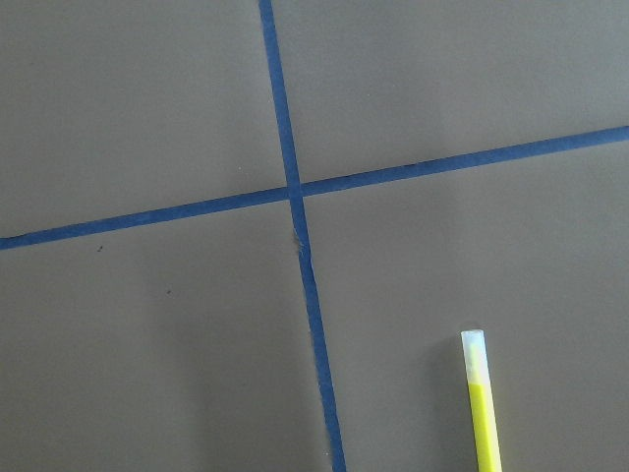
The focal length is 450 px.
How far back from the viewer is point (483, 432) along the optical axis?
32.6 centimetres

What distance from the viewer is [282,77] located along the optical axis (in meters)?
0.348

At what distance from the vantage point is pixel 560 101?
33.1 centimetres

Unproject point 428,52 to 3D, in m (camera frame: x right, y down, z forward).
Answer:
(0.085, -0.136, 0.339)

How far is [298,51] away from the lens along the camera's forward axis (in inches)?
13.69

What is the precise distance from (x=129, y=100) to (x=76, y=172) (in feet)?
0.233

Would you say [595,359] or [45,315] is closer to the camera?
[595,359]

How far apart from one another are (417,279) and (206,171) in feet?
0.591

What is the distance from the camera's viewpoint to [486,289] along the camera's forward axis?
1.093 ft

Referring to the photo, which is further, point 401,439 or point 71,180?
point 71,180

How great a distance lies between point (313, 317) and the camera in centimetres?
34.4

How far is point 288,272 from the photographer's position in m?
0.346

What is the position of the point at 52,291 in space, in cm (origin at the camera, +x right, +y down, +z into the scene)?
(-20.9, 4.5, 36.1)

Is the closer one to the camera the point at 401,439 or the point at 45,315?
the point at 401,439

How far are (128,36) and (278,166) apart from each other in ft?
0.523

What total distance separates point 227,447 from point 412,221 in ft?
0.729

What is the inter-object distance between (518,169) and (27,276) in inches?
15.32

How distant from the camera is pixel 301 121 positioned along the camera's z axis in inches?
13.65

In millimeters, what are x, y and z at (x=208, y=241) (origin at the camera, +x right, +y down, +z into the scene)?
(-82, 5, 351)

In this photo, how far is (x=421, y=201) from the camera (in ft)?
1.110

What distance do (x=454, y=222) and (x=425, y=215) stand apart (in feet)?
0.072
